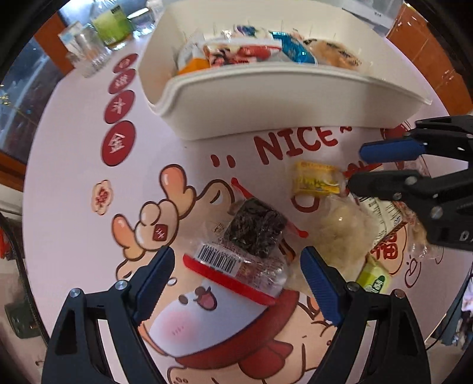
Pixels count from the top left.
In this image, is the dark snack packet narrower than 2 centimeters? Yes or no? No
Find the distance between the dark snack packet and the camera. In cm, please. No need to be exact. 13 centimeters
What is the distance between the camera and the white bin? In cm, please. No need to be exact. 13 centimeters
